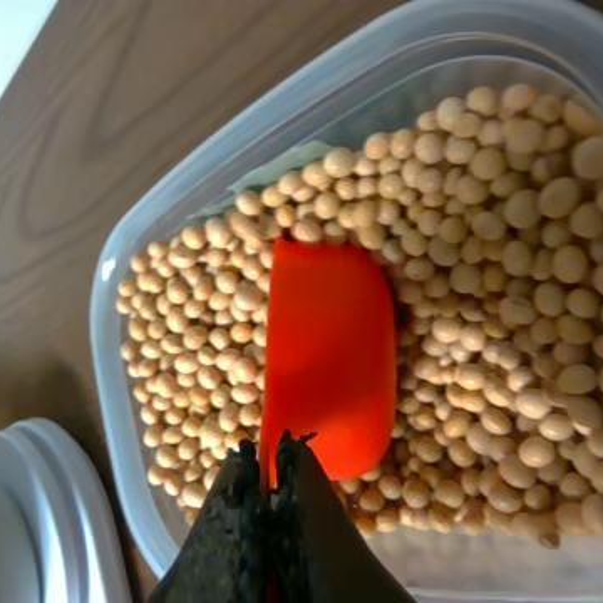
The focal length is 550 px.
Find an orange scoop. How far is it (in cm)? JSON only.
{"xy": [332, 329], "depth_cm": 12.1}
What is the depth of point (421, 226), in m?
0.124
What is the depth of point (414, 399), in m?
0.129
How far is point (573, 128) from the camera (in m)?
0.098
